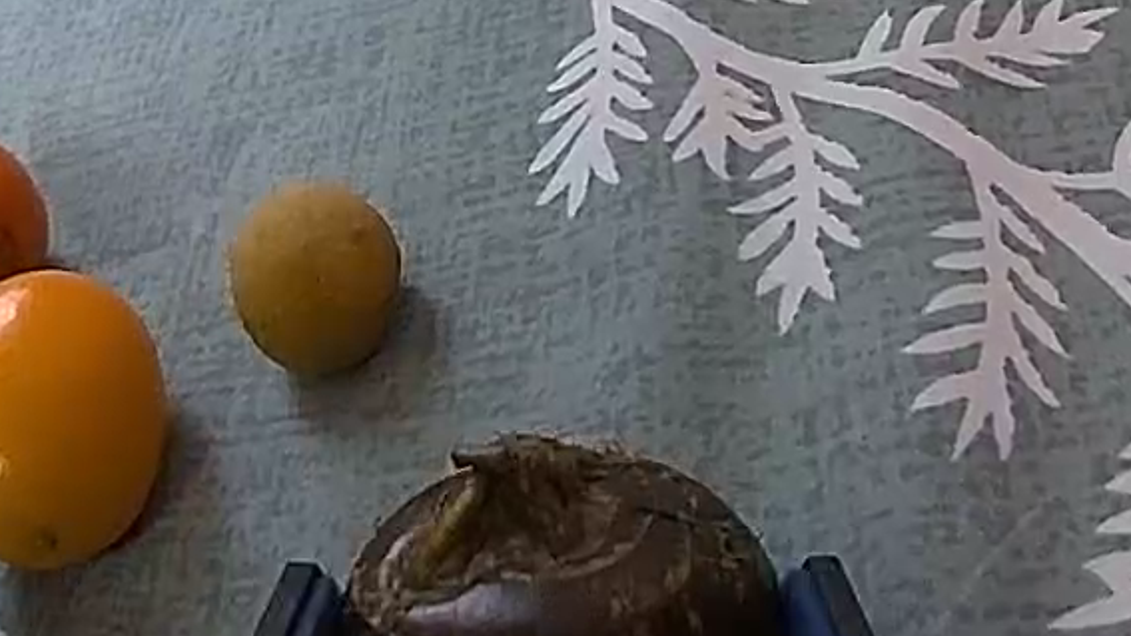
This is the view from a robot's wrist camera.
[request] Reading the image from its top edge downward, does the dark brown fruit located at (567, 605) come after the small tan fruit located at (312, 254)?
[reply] Yes.
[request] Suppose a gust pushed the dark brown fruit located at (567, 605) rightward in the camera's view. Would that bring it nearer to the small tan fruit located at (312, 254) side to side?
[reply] No.
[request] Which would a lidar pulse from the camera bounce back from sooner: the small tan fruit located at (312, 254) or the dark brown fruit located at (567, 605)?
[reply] The dark brown fruit.
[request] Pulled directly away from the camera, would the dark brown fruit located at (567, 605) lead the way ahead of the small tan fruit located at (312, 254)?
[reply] No.
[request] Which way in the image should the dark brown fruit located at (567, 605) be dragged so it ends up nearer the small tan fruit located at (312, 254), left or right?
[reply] Left.
